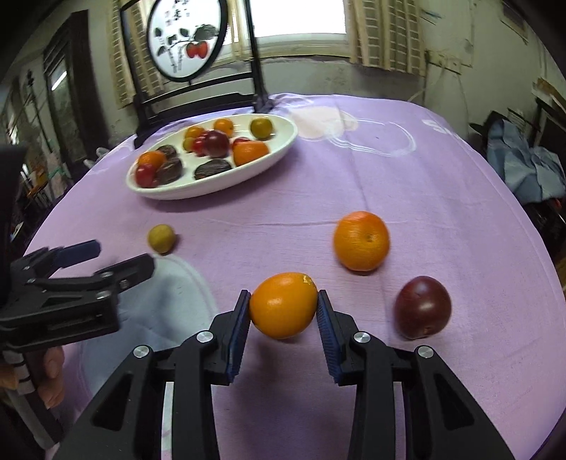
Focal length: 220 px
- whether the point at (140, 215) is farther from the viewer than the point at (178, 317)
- Yes.
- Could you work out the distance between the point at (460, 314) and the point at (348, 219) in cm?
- Around 11.4 centimeters.
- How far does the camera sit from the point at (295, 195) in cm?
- Around 22.3 centimeters.
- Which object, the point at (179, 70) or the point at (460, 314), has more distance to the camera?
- The point at (179, 70).
